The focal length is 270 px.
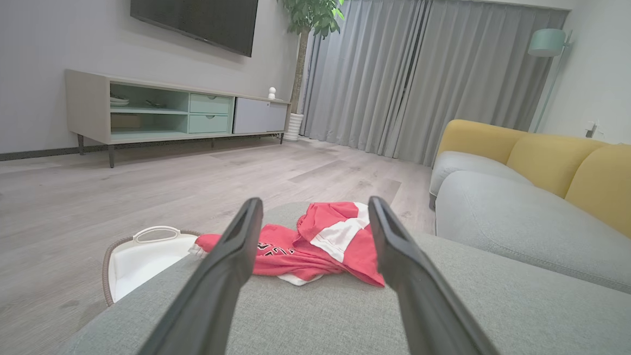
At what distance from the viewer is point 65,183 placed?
122.1cm

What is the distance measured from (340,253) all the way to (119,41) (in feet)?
6.752

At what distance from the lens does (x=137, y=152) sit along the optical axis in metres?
1.867

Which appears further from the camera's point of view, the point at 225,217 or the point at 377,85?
the point at 377,85

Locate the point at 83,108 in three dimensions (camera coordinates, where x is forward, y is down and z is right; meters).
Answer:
(1.432, -0.384, -1.288)

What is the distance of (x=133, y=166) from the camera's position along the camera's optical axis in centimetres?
158.8

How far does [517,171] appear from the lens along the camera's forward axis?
209.3 cm

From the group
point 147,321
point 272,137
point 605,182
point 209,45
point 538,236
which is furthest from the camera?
point 272,137

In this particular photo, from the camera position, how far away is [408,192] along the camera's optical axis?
2153 millimetres

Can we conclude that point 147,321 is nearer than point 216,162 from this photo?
Yes

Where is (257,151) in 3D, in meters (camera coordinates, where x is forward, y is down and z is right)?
(2.605, -0.256, -0.564)

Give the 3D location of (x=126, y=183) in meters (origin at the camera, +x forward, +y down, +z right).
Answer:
(1.351, 0.033, -0.979)

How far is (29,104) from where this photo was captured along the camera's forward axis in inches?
52.20

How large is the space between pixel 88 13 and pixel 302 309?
2042 mm

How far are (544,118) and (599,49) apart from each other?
2.687 feet

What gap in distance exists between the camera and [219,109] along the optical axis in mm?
2115

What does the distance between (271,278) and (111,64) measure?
1.993 m

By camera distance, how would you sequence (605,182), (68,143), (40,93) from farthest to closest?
(68,143), (40,93), (605,182)

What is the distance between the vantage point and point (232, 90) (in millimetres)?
2657

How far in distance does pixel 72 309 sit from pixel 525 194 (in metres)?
1.540

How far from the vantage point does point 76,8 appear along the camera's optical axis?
1.392m

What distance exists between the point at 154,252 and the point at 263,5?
283.6cm
